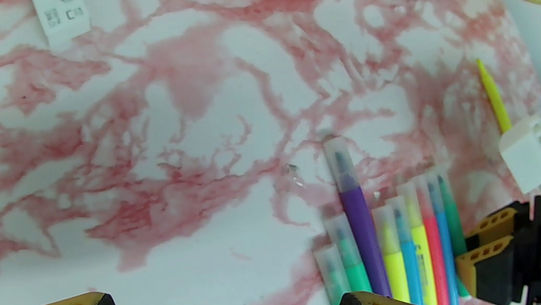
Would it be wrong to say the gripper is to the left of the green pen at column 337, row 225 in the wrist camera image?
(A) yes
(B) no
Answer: (B)
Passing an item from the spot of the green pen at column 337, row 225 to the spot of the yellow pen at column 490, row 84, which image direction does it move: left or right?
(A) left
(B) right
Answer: (B)
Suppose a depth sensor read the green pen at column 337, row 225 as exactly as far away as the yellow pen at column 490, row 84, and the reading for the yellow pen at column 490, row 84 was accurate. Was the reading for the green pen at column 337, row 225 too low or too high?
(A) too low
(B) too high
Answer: (B)
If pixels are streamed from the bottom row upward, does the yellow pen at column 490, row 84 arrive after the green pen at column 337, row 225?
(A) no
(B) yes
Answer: (B)
